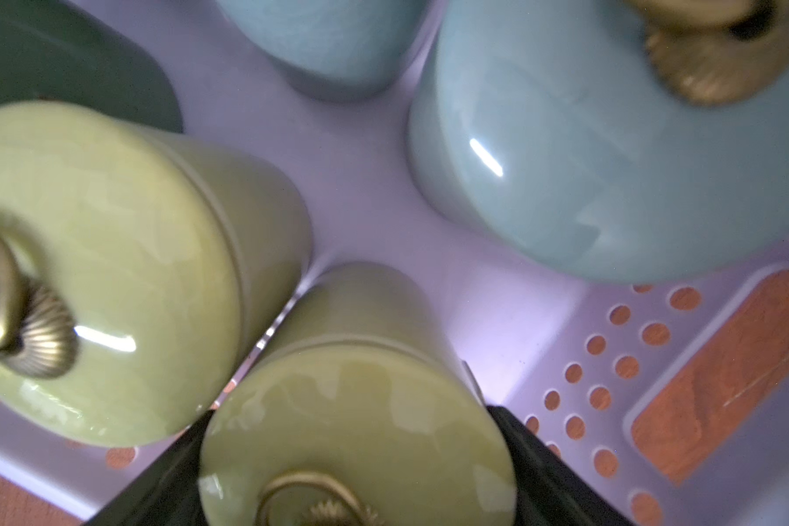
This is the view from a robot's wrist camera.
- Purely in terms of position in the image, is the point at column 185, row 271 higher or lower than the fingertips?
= higher
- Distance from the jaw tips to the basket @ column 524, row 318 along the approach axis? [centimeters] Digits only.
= 5.5
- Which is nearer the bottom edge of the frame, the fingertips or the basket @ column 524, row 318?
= the fingertips
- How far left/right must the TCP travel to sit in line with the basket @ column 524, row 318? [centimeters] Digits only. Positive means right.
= +8.1
